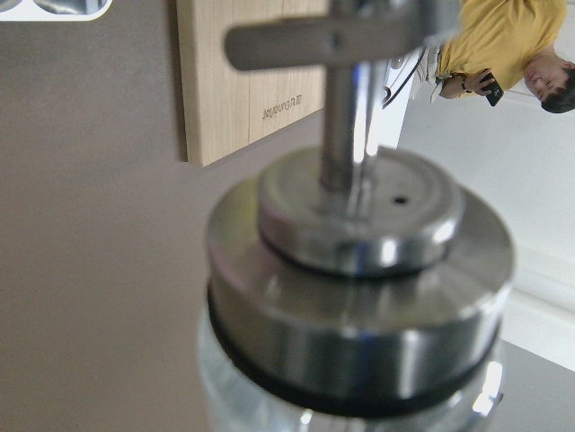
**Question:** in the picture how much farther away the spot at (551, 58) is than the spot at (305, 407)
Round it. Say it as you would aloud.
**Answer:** one hundred sixty-seven centimetres

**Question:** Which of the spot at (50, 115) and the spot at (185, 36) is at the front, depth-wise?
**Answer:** the spot at (50, 115)

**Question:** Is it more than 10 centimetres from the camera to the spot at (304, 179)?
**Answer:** yes

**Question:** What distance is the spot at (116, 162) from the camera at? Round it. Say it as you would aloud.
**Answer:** twenty-nine centimetres

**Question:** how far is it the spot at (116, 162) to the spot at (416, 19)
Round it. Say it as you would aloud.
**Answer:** twenty-four centimetres

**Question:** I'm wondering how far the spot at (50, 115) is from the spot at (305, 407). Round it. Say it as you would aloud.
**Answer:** twenty-one centimetres

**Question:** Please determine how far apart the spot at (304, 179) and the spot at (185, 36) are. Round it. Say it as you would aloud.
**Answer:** eighteen centimetres

